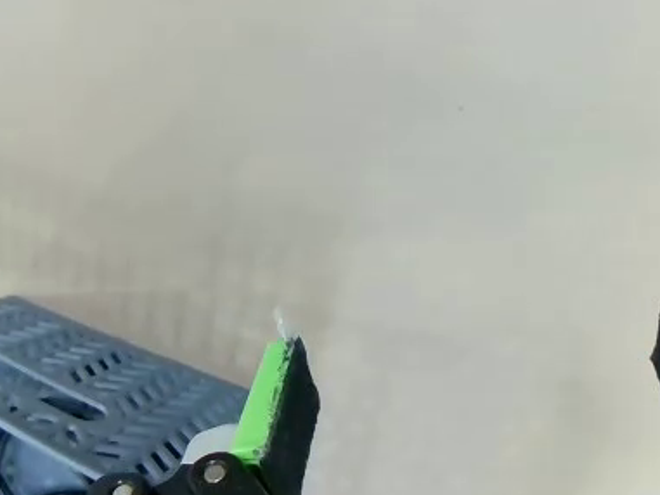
Question: Would you say the spot at pixel x=205, y=392 sits under 100 mm away from the camera?
Answer: Nope.

Question: Distance of the spot at pixel x=51, y=357 from camera < 200 mm?
Answer: Nope.

Question: What's the camera's distance to the spot at pixel x=520, y=44? [mm] A rough figure will do. Number only.
Answer: 265

Question: Estimate how far from the lens the spot at pixel x=118, y=77 is. [mm] A rough figure will do. Number only.
Answer: 319

Question: What depth does the camera see the spot at pixel x=125, y=68 at? [mm] A rough figure will do. Number only.
Answer: 317

Question: i need the depth for the spot at pixel x=433, y=203
[mm] A rough figure will do. Number only.
Answer: 287

Question: For this image, determine the depth of the spot at pixel x=236, y=192. [mm] A rough figure will do. Number only.
Answer: 311

